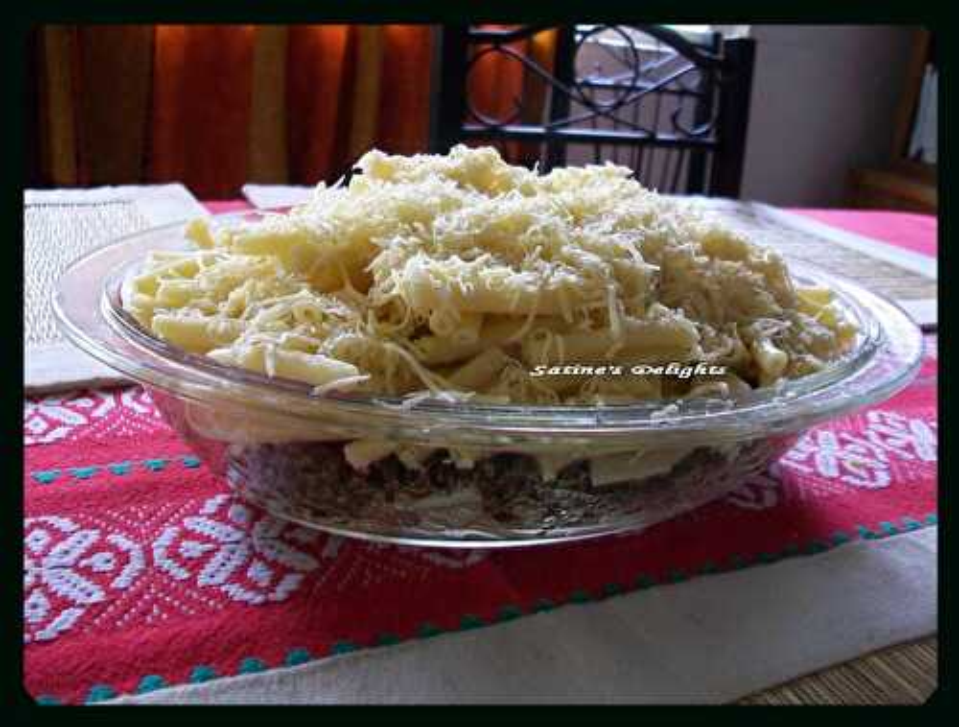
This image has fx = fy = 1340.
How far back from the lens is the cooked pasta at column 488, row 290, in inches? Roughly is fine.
20 in.
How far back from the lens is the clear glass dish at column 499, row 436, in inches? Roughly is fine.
18 in.
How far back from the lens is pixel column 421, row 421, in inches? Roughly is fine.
18 in.
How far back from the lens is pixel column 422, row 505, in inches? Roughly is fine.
19 in.
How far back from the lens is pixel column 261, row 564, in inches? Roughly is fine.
20 in.
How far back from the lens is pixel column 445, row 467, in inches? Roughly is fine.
19 in.
